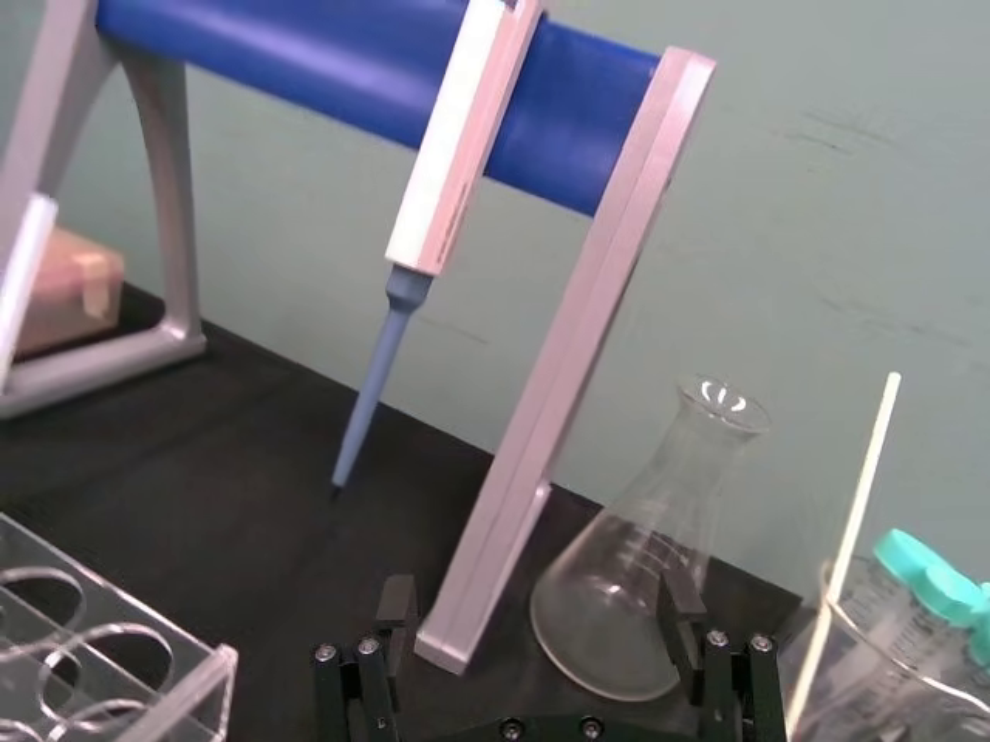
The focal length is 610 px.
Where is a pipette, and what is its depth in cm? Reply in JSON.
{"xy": [497, 30], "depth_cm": 21.7}
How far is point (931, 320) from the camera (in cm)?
55.3
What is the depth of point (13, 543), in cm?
20.3
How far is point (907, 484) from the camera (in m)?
0.605
